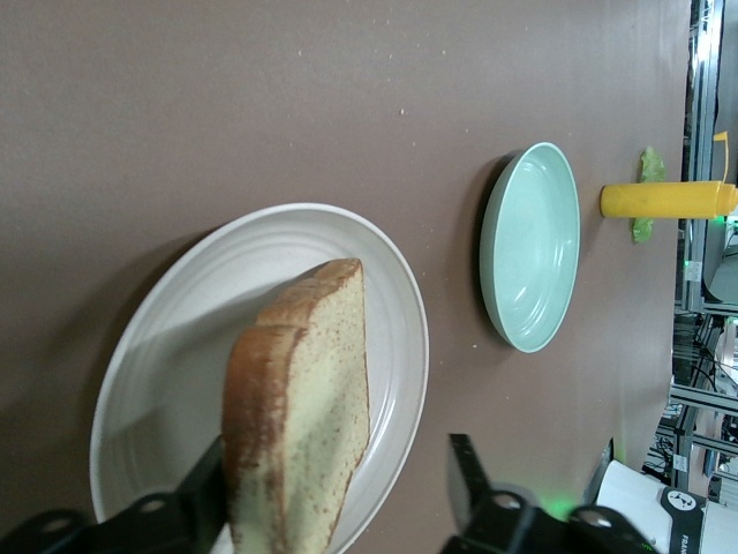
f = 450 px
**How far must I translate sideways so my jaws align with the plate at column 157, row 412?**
Left 7.9 cm.

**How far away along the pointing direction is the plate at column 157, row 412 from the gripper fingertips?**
1.9 cm.

